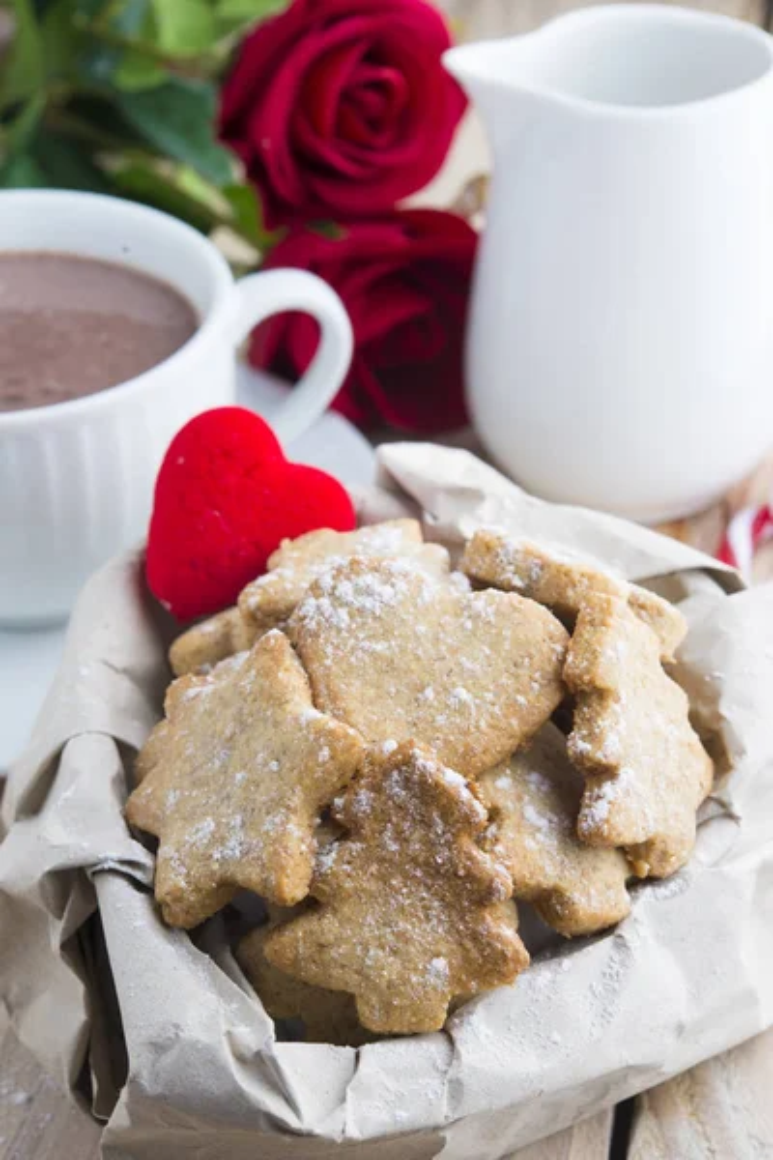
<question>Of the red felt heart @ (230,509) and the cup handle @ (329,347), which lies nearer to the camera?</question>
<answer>Pretty sure it's the red felt heart.</answer>
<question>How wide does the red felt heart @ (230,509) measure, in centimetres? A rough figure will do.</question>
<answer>It's about 4 centimetres across.</answer>
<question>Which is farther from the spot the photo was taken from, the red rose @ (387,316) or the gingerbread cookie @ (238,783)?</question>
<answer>That's the red rose.</answer>
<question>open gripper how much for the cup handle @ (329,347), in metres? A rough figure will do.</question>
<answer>Just about 0.03 metres.</answer>
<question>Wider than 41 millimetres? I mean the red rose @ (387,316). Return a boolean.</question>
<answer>true</answer>
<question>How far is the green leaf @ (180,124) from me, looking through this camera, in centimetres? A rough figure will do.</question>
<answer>That's 69 centimetres.</answer>
